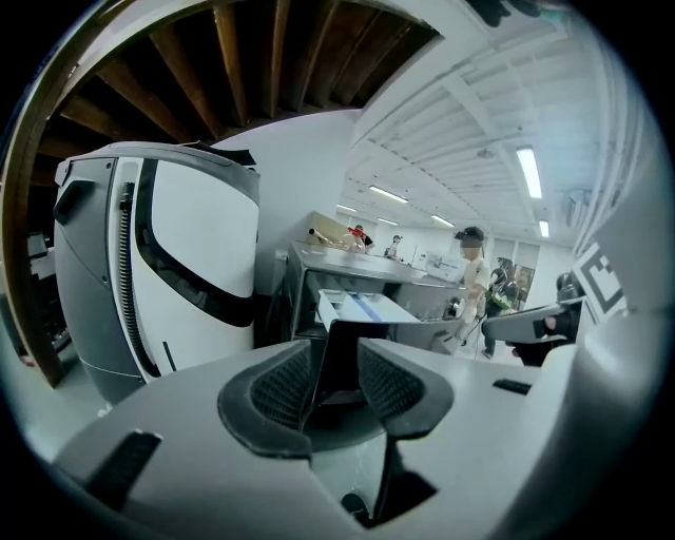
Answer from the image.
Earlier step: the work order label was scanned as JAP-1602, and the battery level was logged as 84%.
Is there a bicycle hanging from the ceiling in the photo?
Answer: No, there is not.
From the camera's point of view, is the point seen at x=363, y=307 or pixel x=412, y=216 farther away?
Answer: pixel x=412, y=216
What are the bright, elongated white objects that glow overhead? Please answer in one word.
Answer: Lights
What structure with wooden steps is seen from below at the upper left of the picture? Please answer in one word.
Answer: Staircase
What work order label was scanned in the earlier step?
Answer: The work order label was scanned as JAP-1602.
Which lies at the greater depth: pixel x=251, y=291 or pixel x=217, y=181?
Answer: pixel x=251, y=291
